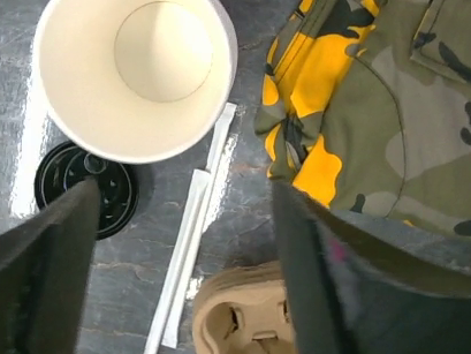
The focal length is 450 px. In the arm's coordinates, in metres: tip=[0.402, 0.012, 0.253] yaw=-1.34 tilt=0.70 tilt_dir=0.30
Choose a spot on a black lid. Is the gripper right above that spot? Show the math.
Black lid: pixel (68, 164)
Spot straight below the gripper: (192, 154)
Gap right in the image ≈ -0.116 m
Gap up in the image ≈ -0.050 m
Image right, in the arm's axes = (cos(yaw), sin(yaw)) = (cos(-1.34), sin(-1.34)) = (0.229, -0.973)
Image up, in the arm's axes = (-sin(yaw), cos(yaw)) = (0.973, 0.229)
Move = gap right · image right + gap up · image up = -0.116 · (0.229, -0.973) + (-0.050) · (0.973, 0.229) = (-0.075, 0.101) m
Goal = tip + move = (0.402, 0.012) + (-0.075, 0.101) = (0.327, 0.113) m
Distance to move = √((-0.075)² + 0.101²) = 0.126 m
Lined up (within 0.02 m)? 0.126 ≥ 0.02, so no
